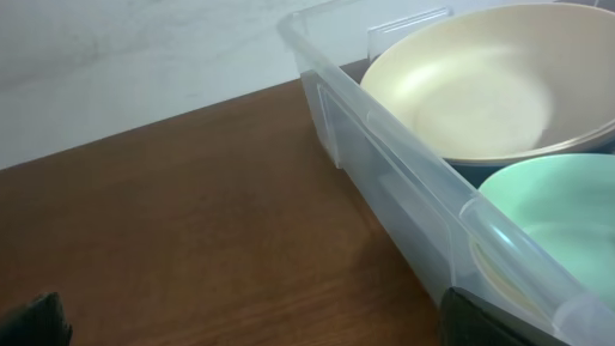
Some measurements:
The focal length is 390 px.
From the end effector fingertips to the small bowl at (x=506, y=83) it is 377 millimetres.
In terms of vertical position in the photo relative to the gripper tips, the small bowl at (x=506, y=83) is further up.
